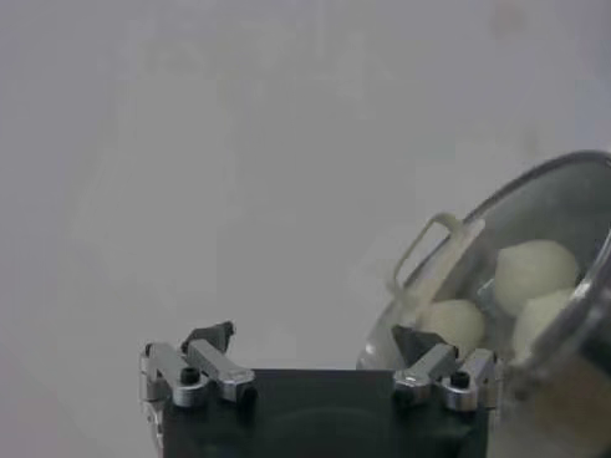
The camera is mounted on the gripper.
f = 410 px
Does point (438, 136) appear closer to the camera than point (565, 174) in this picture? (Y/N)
N

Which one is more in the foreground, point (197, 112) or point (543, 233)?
point (543, 233)

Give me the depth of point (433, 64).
about 0.676 metres

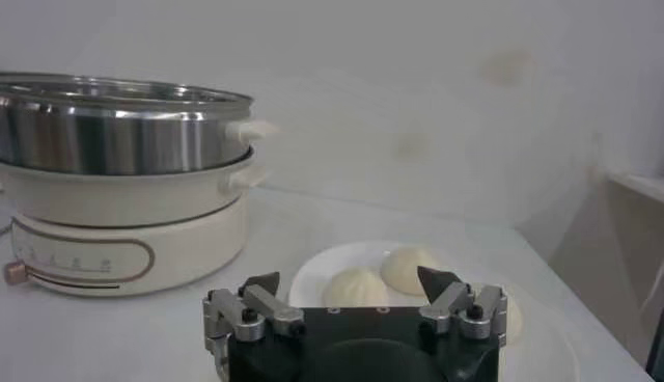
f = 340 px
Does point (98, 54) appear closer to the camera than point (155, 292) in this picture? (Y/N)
N

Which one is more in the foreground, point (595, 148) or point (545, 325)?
point (545, 325)

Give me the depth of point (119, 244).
about 0.358 metres

